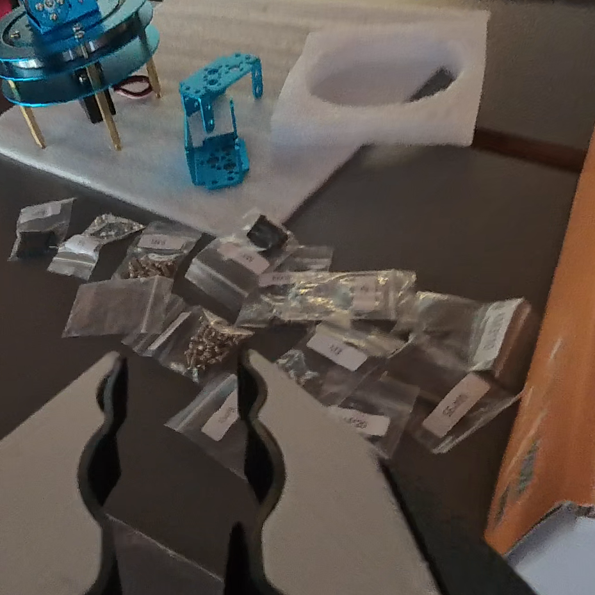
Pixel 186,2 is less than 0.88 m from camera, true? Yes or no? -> yes
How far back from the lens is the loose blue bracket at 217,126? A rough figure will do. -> Approximately 0.40 m.
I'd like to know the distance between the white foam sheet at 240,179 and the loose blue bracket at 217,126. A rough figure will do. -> Roughly 0.07 m in a straight line.
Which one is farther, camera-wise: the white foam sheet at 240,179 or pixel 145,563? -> The white foam sheet at 240,179 is more distant.
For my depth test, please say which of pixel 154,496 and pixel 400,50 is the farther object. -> It would be pixel 400,50.
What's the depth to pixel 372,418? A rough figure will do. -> It's about 0.22 m away.
